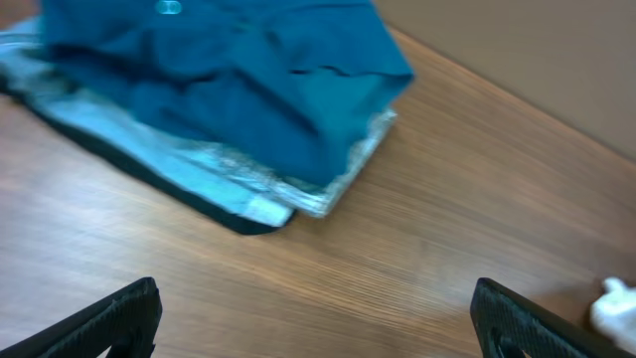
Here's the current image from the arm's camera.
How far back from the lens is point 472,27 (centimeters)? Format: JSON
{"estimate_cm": 42}
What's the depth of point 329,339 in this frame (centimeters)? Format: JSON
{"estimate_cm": 31}
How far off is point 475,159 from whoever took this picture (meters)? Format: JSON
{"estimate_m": 0.43}
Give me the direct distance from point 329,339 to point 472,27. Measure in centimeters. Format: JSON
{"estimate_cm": 42}
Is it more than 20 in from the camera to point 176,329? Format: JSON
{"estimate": false}
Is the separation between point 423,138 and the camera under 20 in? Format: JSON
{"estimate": true}
